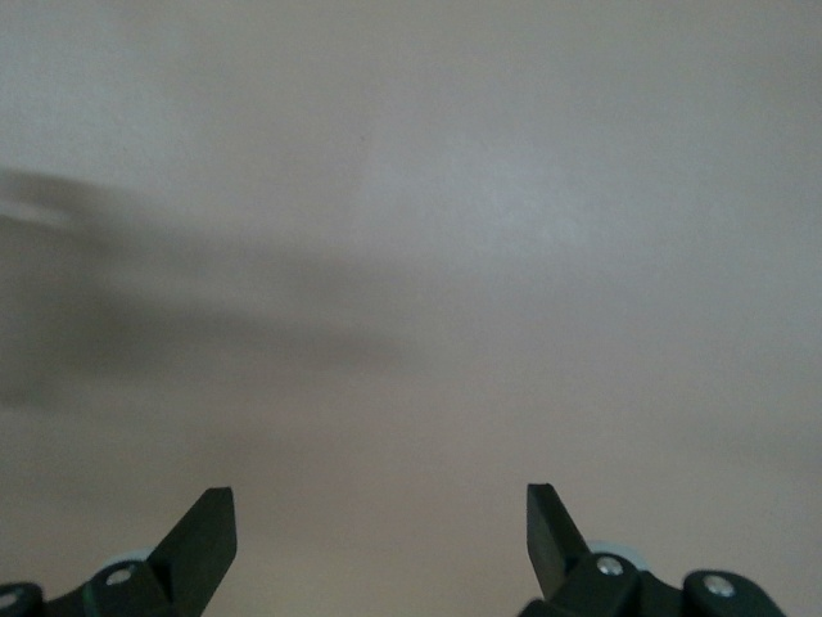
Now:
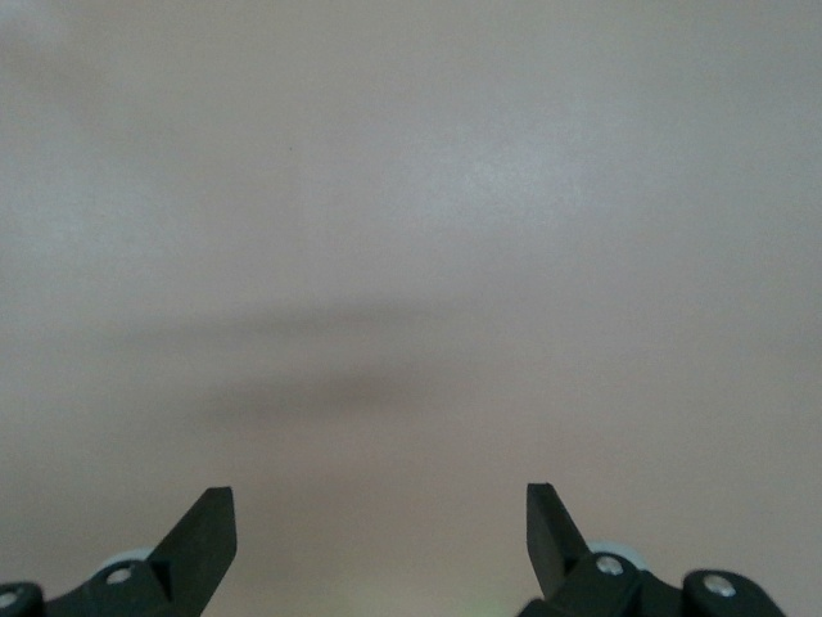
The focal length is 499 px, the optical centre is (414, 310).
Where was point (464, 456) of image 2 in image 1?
[450, 524]
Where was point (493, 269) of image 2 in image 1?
[543, 337]
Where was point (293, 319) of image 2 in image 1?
[308, 328]
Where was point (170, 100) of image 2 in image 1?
[240, 43]
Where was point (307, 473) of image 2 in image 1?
[274, 497]
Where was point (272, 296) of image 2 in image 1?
[293, 296]
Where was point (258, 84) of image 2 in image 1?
[347, 56]
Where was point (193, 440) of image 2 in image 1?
[157, 427]
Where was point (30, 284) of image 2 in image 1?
[15, 202]
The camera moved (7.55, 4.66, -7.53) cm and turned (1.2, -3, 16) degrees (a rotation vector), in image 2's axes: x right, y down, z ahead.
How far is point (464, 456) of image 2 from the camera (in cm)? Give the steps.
In image 1: (450, 524)
Lens distortion: small
Corrected for the turn = (450, 524) rotated by (-1.2, 3, -16) degrees = (537, 516)
Disparity in x = 537 − 464 = 73 px
Pixels from centre = 537 − 414 = 123 px
Depth = (focal length × move right − pixels from centre × move ahead) ÷ disparity = (499 × 7.55 − 123 × (-7.53)) ÷ 73 = (3767.45 − (-926.19)) ÷ 73 = 4693.64 ÷ 73 = 64.3 cm
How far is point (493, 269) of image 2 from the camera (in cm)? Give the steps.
In image 1: (543, 337)
Lens distortion: small
Corrected for the turn = (543, 337) rotated by (-1.2, 3, -16) degrees = (575, 307)
Disparity in x = 575 − 493 = 82 px
Pixels from centre = 575 − 414 = 161 px
Depth = (focal length × move right − pixels from centre × move ahead) ÷ disparity = (499 × 7.55 − 161 × (-7.53)) ÷ 82 = (3767.45 − (-1212.33)) ÷ 82 = 4979.78 ÷ 82 = 60.7 cm
